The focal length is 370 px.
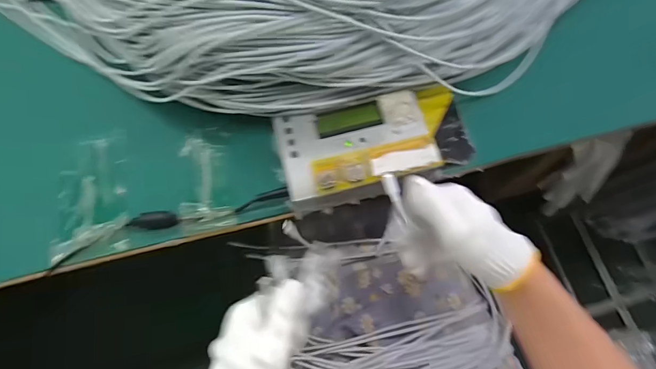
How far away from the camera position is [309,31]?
0.978ft

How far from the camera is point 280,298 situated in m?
0.328

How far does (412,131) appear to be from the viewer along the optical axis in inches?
13.64

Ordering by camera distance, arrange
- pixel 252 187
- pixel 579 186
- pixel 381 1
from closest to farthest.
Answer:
pixel 381 1
pixel 252 187
pixel 579 186

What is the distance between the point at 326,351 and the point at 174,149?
290 mm

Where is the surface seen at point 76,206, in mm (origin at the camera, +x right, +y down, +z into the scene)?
(-237, 20, 358)

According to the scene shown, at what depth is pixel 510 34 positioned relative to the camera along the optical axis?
1.232 ft

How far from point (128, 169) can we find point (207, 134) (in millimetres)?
83

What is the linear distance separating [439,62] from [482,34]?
0.056 m

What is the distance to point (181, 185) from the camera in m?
0.364

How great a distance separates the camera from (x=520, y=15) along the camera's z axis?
1.208ft

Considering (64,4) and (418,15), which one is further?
(64,4)

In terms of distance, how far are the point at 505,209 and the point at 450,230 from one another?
0.800 metres

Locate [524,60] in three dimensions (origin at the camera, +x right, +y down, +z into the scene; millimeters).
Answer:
(218, -138, 398)

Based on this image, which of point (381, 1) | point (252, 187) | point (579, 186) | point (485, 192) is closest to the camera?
point (381, 1)

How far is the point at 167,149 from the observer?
0.381m

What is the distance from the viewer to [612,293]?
974mm

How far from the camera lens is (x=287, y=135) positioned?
351mm

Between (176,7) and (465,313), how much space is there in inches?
17.84

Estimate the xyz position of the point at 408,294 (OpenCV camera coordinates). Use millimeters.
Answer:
(105, 143, 475)

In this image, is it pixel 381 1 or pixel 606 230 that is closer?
pixel 381 1

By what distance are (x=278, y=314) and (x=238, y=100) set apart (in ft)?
0.662

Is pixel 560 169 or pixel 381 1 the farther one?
pixel 560 169
